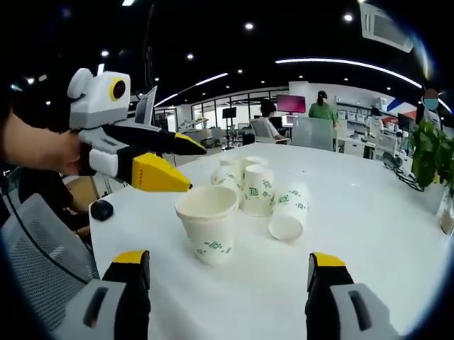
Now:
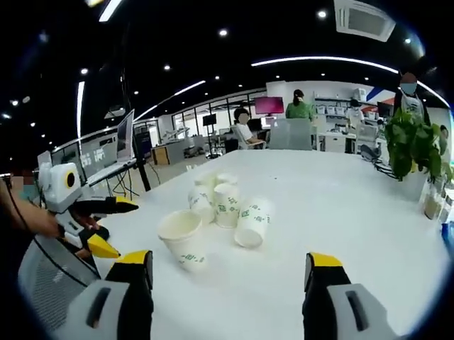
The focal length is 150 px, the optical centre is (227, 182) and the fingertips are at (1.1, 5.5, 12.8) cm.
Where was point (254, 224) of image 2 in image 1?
[295, 211]
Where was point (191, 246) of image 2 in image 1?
[218, 232]
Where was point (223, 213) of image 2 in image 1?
[254, 198]
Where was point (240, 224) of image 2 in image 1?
[276, 211]
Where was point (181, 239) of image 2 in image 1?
[209, 220]
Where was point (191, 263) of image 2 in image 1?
[215, 253]
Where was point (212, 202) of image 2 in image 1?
[240, 185]
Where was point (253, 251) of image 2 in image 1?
[289, 245]
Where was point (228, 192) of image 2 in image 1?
[262, 173]
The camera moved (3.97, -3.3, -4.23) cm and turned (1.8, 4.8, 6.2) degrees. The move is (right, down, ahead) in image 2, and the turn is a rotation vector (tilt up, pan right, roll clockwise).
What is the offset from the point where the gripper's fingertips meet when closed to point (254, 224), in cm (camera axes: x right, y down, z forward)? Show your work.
Match in image 1: (295, 211)
Lens distortion: too large to triangulate
Estimated depth ≈ 24.3 cm
Right of the camera ≈ 4.6 cm
Down from the camera ≈ 7.1 cm
From the fingertips = (right, down, depth) − fingertips = (4.6, 7.1, 24.3) − (1.1, 5.5, 12.8) = (3.5, 1.6, 11.5) cm
Between the fingers? no
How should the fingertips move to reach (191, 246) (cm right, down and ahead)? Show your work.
Match in image 1: (218, 232)
Lens distortion: too large to triangulate
Estimated depth ≈ 19.4 cm
Right of the camera ≈ -5.1 cm
Down from the camera ≈ 9.1 cm
From the fingertips = (right, down, depth) − fingertips = (-5.1, 9.1, 19.4) − (1.1, 5.5, 12.8) = (-6.2, 3.6, 6.6) cm
Between the fingers? no
